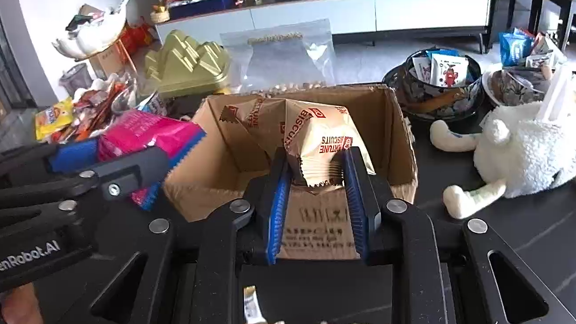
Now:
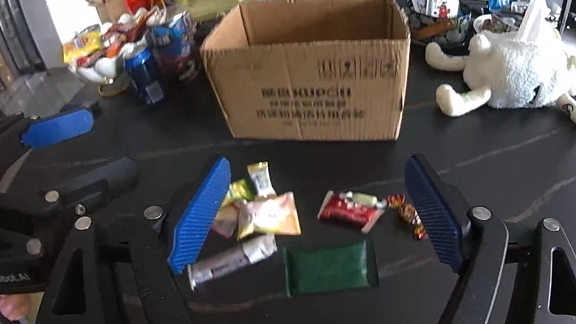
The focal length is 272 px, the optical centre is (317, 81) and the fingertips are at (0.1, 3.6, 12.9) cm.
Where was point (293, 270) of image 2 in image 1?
out of view
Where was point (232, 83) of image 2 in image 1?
[200, 215]
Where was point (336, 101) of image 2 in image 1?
[325, 237]
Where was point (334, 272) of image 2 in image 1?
out of view
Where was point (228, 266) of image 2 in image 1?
out of view
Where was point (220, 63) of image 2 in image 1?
[184, 199]
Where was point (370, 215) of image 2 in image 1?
out of view
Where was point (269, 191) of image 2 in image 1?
[259, 320]
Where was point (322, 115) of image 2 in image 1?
[310, 245]
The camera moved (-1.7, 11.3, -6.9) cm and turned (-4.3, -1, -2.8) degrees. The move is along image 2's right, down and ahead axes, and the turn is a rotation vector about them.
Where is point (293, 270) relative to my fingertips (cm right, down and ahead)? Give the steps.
In image 1: out of view, so can't triangulate
Depth ≈ 21.8 cm
Right of the camera ≈ -2.3 cm
Down from the camera ≈ 18.5 cm
Offset = (right, down, depth) - fingertips = (-2.3, 18.5, 21.8) - (0.1, 3.6, 12.9) = (-2.4, 14.9, 8.9) cm
If I closed now, would that point be between the fingertips? no
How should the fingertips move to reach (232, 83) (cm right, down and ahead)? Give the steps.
In image 1: (200, 215)
Lens distortion: too large to triangulate
Depth ≈ 30.8 cm
Right of the camera ≈ -10.0 cm
Down from the camera ≈ 0.2 cm
Offset = (right, down, depth) - fingertips = (-10.0, 0.2, 30.8) - (0.1, 3.6, 12.9) = (-10.1, -3.4, 17.9) cm
If I closed now, would that point be between the fingertips? no
